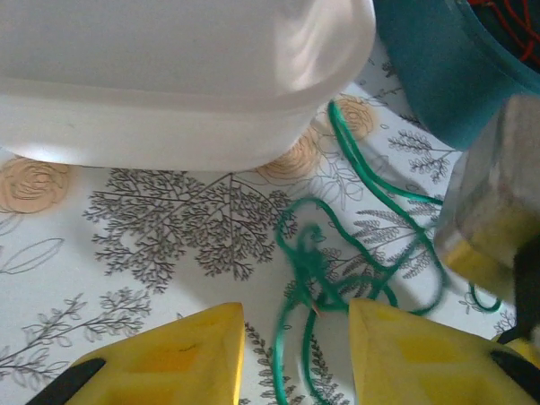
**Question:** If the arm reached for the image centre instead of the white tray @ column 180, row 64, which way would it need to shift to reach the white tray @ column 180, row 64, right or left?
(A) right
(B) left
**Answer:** B

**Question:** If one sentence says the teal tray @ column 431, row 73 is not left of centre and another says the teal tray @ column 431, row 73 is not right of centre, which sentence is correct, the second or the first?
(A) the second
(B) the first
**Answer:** B

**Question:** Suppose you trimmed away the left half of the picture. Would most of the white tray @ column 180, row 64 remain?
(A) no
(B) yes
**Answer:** A

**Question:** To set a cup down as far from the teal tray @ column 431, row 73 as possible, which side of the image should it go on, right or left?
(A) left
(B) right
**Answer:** A

